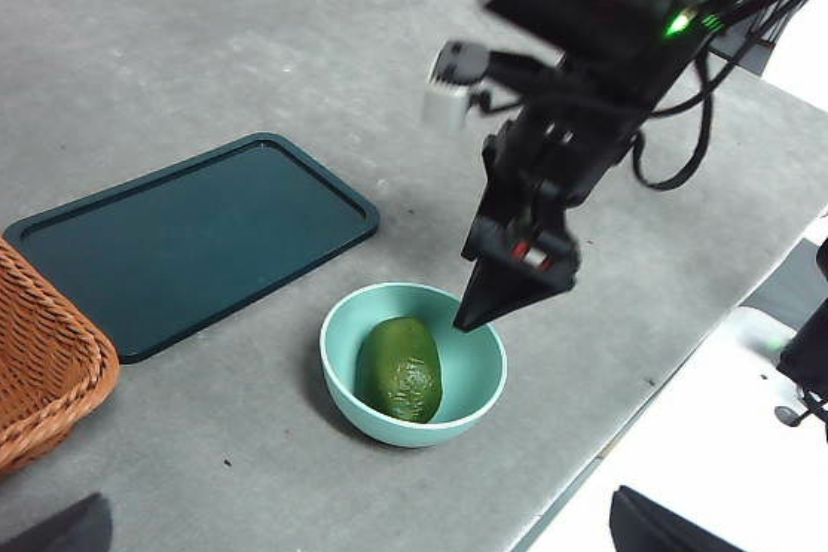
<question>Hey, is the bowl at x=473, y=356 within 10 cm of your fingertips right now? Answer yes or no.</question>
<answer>no</answer>
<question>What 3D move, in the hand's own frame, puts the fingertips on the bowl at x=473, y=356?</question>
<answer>7.5 cm to the right, 9.8 cm down, 32.6 cm forward</answer>
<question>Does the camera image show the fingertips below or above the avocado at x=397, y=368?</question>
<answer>below</answer>
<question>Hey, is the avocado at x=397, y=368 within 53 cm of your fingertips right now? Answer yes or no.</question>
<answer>yes</answer>
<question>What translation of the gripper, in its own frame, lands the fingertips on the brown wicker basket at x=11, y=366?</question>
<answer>22.3 cm to the left, 9.1 cm down, 29.1 cm forward</answer>
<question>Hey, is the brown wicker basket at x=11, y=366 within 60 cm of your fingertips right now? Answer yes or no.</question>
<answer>yes</answer>
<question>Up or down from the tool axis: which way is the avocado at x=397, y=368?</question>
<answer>down</answer>
